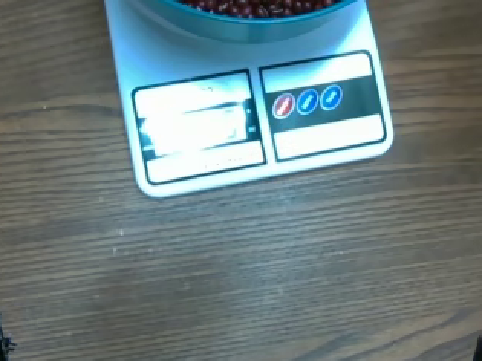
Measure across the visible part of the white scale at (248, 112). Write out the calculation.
Real size ~ 15.2 cm
Edge pixels: (118, 80), (373, 34)
Size in pixels = sqrt((373 - 118)**2 + (80 - 34)**2) = 259 px
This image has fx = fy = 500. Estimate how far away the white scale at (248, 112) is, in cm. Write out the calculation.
Distance = focal length * real size / size in pixels = 500 * 15.2 / 259 = 29.3 cm
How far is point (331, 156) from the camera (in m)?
0.29
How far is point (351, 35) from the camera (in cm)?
29.5
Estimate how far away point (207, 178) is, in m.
0.28
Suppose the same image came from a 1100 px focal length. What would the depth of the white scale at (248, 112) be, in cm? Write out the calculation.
Distance = focal length * real size / size in pixels = 1100 * 15.2 / 259 = 64.6 cm
